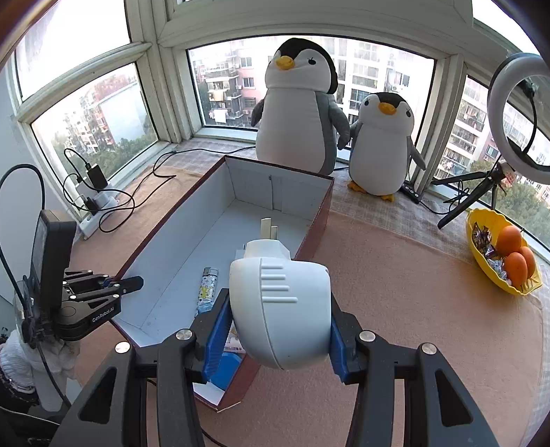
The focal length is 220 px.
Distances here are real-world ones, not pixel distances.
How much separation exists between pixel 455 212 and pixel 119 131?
2.888 ft

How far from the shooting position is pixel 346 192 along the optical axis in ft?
1.416

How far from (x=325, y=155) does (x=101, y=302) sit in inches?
16.97

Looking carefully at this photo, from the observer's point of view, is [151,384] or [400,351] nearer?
[400,351]

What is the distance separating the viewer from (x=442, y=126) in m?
0.291

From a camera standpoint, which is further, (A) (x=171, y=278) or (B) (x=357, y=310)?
(A) (x=171, y=278)

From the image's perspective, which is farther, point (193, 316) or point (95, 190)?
point (95, 190)

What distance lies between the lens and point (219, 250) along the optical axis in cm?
34.5

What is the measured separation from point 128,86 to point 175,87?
0.155 m

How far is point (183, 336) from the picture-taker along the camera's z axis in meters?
0.071

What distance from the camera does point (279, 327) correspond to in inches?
3.22

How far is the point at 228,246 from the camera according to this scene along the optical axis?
13.78 inches

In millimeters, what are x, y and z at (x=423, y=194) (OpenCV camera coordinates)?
(354, -76, 424)

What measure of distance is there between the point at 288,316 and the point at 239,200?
35.7cm

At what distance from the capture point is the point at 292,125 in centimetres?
38.1

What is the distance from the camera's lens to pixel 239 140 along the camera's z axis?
1.960 ft

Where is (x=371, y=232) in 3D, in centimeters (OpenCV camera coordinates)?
(17.0, 1.4, 35.6)

